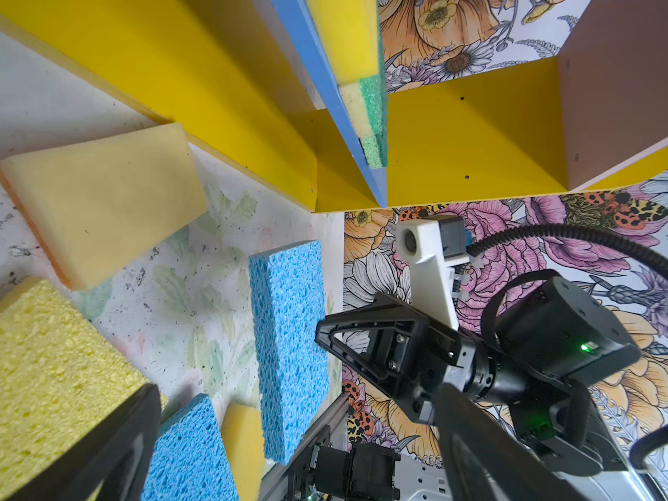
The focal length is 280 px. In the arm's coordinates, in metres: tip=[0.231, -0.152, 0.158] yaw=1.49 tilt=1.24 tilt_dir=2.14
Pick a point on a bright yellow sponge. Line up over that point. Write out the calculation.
Bright yellow sponge: pixel (29, 378)
Spot straight below the gripper: (55, 363)
Offset right in the image ≈ -0.011 m
Offset up in the image ≈ -0.005 m
Image right, in the arm's axes = (cos(yaw), sin(yaw)) = (cos(1.49), sin(1.49)) = (0.081, 0.997)
Image up, in the arm's axes = (-sin(yaw), cos(yaw)) = (-0.997, 0.081)
Move = offset right × image right + offset up × image up = -0.011 × (0.081, 0.997) + (-0.005) × (-0.997, 0.081) = (0.004, -0.011) m
Goal = tip + move = (0.231, -0.152) + (0.004, -0.011) = (0.235, -0.163) m
Length of the move = √(0.004² + (-0.011)²) = 0.012 m
Lined up before the move (within 0.02 m)? 0.012 < 0.02, so yes
